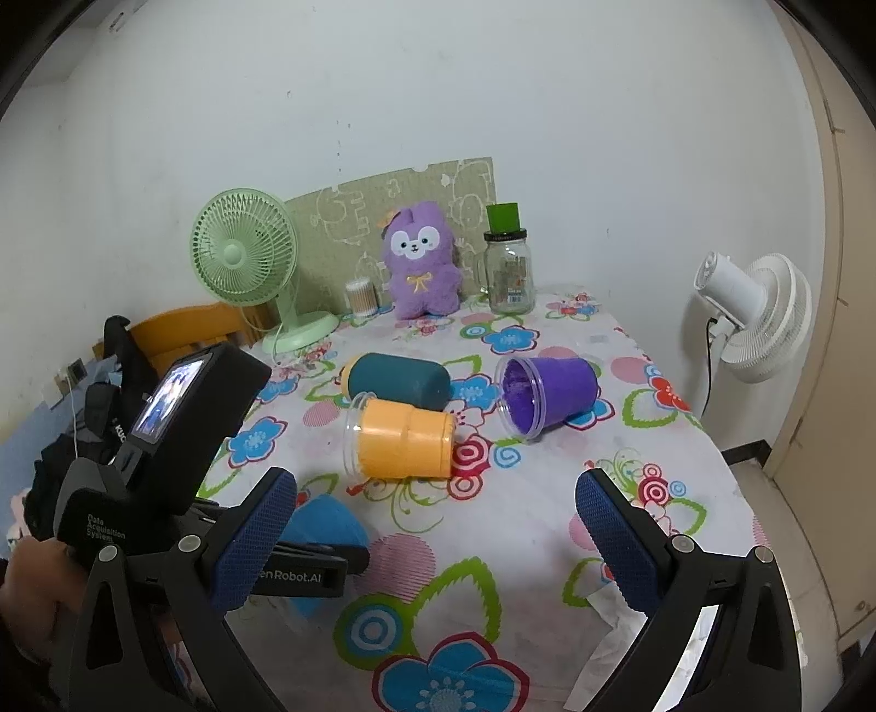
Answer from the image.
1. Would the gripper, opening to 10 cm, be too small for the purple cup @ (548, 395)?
no
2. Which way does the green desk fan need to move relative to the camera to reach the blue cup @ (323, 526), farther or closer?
closer
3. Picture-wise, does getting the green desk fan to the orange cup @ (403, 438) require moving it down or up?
down
